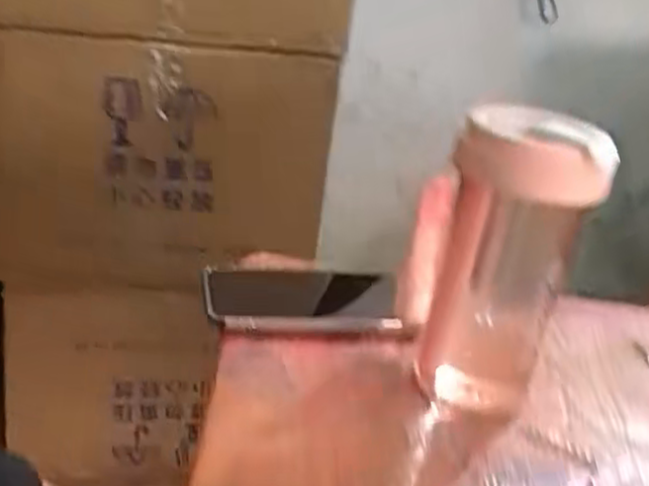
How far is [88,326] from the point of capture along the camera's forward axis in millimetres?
1511

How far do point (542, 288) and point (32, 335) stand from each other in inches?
51.63

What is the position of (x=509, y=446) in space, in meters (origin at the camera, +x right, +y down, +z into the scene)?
(0.110, 0.121, 0.472)

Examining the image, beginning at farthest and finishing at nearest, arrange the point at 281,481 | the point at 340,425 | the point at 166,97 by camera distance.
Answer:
the point at 166,97, the point at 340,425, the point at 281,481

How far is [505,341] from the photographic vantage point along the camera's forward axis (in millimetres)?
478

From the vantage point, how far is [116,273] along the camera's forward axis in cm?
149.3

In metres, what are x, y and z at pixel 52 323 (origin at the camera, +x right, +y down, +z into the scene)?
(-0.532, 0.158, 1.519)

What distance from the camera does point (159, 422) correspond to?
1.59m

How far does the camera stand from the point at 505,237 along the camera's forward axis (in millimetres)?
438

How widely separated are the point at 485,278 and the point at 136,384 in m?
1.20

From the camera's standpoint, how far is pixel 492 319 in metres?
0.48

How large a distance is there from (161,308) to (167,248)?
0.12 m

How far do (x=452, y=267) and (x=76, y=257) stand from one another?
1145mm

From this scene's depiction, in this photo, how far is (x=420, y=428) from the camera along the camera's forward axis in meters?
0.47

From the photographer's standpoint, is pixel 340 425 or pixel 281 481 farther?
pixel 340 425

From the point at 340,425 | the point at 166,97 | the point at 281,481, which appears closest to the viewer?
the point at 281,481

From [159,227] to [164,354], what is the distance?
24.7 centimetres

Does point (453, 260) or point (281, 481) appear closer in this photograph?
point (281, 481)

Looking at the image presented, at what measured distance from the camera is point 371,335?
22.03 inches

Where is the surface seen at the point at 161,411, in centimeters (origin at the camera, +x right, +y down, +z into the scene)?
(-32.9, 34.1, 157.5)

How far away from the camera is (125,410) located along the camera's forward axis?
1.56m

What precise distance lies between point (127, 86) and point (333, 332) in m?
1.01

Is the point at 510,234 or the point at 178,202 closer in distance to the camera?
the point at 510,234
